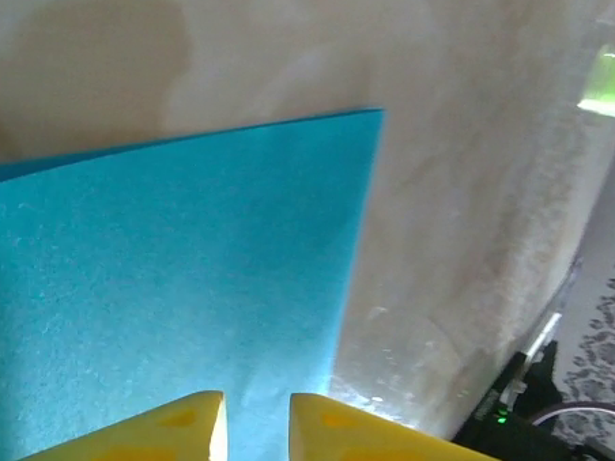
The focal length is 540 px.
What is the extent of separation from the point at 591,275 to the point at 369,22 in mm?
663

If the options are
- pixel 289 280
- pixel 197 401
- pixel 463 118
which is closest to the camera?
pixel 197 401

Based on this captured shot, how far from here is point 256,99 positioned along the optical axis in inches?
3.54

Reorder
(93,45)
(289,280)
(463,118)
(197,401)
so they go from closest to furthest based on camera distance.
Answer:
1. (93,45)
2. (197,401)
3. (289,280)
4. (463,118)

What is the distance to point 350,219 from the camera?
0.438 feet

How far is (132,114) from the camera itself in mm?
70

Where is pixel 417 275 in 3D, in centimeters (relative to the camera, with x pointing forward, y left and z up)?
(19.4, -3.8, -1.6)

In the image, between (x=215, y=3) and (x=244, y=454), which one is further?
(x=244, y=454)

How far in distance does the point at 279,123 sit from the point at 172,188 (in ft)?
0.087

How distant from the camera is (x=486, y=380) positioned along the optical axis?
43.4 cm

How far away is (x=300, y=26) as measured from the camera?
92 millimetres

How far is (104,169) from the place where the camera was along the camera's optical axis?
6.9 centimetres

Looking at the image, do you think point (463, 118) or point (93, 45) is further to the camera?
point (463, 118)

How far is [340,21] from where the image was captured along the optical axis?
10.1cm

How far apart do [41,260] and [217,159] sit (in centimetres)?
3.2

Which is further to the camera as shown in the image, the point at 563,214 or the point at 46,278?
the point at 563,214

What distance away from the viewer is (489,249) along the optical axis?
0.271 meters

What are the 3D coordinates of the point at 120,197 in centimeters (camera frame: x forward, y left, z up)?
(7.3, 2.6, 0.5)

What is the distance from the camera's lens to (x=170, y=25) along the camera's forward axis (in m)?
0.070

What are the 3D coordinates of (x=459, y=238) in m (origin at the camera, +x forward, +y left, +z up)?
(0.221, -0.060, -0.003)

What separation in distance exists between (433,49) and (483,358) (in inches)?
11.47

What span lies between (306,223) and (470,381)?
0.966 feet

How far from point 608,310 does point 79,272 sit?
72.9cm
